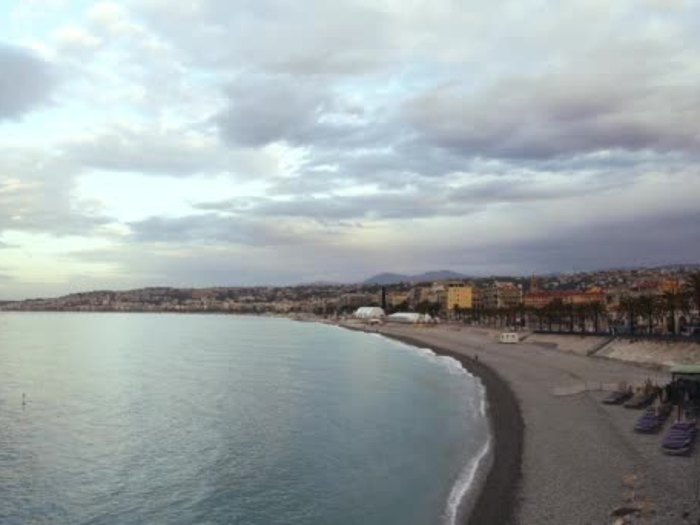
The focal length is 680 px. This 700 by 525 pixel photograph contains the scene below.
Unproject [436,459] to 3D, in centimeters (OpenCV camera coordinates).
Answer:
(357, 810, 2770)

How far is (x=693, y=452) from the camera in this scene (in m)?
23.7

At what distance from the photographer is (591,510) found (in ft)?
62.2

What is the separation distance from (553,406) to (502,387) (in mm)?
9748

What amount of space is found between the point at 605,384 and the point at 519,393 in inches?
202

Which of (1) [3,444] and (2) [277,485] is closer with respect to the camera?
(2) [277,485]

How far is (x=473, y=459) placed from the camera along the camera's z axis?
26762mm

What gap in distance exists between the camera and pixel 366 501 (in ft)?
73.9

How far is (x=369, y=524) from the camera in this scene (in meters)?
20.3

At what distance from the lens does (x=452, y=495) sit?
22418mm

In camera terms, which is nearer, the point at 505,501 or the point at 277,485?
the point at 505,501

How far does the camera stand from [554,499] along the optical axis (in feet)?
66.6

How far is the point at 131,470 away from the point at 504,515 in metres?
15.6

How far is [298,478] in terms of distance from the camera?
25.7 metres

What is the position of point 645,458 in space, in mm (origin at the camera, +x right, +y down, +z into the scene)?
(10392, 6882, 23554)

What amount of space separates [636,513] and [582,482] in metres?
3.47

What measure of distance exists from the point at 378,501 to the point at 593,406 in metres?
16.9

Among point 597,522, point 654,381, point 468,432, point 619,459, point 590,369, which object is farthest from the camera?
point 590,369

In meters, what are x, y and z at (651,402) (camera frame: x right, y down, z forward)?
(15.29, 7.12, 33.94)

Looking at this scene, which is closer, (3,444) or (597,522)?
(597,522)

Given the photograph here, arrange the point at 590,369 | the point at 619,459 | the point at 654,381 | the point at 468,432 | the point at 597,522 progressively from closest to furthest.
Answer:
1. the point at 597,522
2. the point at 619,459
3. the point at 468,432
4. the point at 654,381
5. the point at 590,369

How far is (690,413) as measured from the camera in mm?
29244

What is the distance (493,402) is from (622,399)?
300 inches
